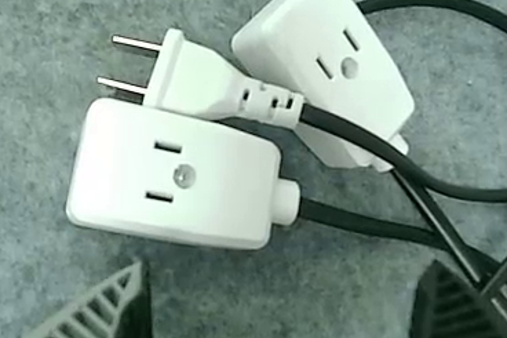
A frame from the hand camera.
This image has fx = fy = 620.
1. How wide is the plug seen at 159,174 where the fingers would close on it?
about 3.0 cm
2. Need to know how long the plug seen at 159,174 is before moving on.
about 5.7 cm
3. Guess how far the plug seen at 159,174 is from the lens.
about 14.7 cm
